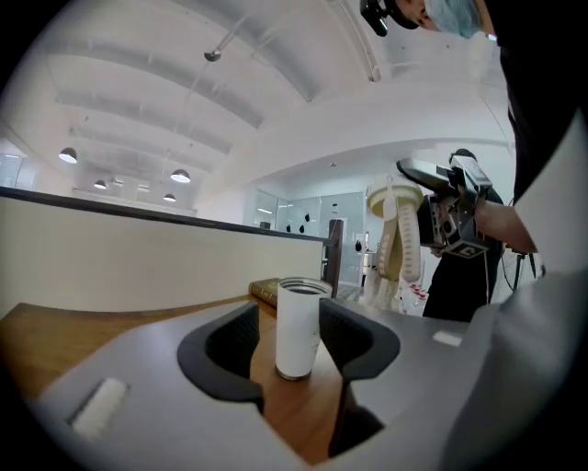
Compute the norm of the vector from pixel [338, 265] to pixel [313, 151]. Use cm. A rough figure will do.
168 cm or so.
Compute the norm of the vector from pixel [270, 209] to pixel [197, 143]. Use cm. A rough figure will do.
294 cm or so.
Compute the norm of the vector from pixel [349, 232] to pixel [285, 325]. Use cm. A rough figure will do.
361 cm or so.
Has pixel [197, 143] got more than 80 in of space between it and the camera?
Yes
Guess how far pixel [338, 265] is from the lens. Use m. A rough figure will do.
Depth: 1.66 m.
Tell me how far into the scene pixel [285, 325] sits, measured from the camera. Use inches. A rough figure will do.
The camera is 7 in from pixel [285, 325].
